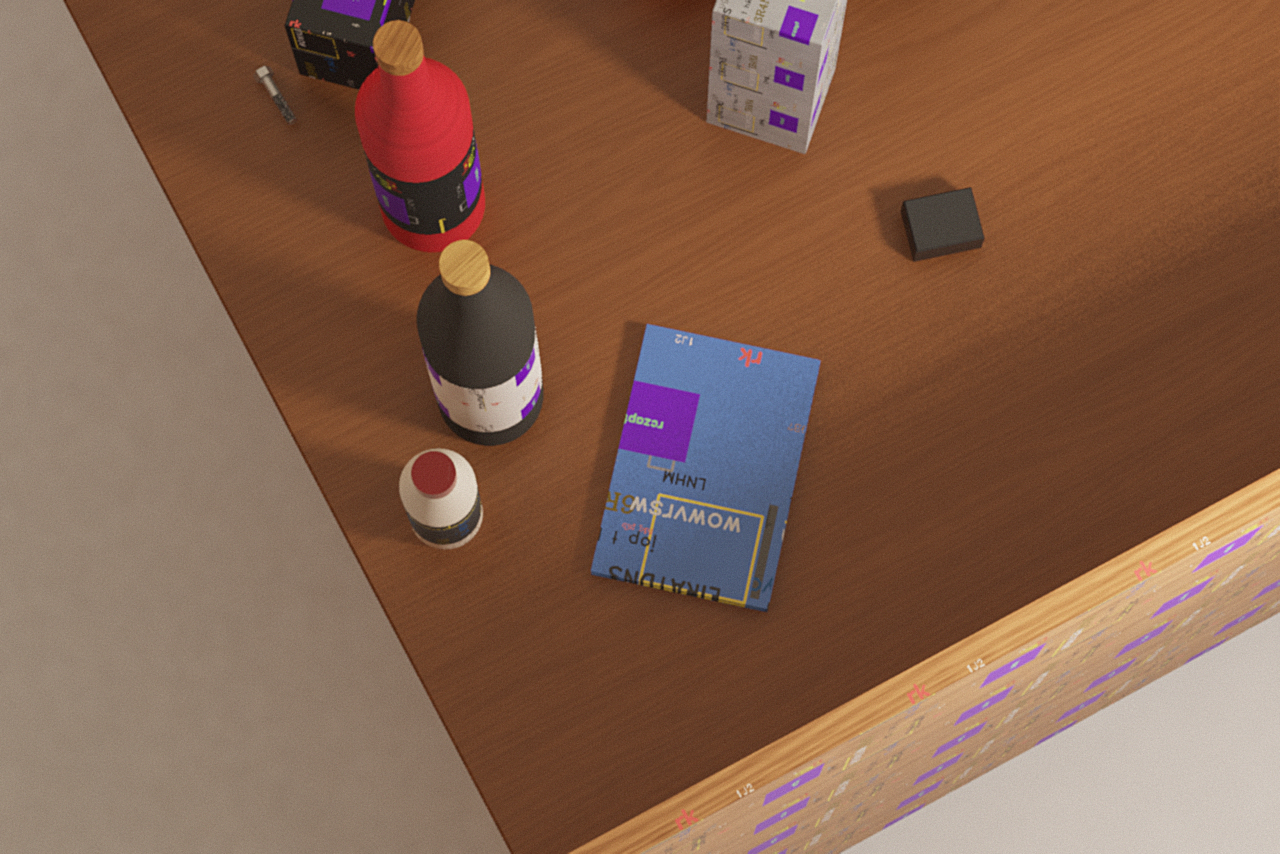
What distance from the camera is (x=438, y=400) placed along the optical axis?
1.964 metres

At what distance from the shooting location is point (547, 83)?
2.081m

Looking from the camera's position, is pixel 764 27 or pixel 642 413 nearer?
pixel 764 27

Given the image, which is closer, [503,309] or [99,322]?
[503,309]

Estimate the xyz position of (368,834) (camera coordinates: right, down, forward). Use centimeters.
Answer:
(-24.6, 36.9, 257.0)

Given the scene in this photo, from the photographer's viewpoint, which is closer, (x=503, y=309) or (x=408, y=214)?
(x=503, y=309)

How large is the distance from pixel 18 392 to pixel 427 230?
0.811 m

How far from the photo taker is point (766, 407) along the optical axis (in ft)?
6.582

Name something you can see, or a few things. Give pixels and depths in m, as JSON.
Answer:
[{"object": "bottle", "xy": [480, 347], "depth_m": 1.811}, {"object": "bolt", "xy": [274, 92], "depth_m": 2.069}]

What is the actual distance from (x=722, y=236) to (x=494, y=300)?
0.307 m

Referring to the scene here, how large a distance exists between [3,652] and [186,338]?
13.35 inches

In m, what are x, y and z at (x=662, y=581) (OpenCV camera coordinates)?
(0.016, 0.107, 1.975)

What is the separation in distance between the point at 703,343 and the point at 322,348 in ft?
0.894

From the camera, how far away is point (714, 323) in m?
2.035

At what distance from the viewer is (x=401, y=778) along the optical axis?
101.67 inches

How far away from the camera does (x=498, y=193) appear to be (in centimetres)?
206.0

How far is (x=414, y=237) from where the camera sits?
202.0cm

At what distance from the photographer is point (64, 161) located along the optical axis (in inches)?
107.65
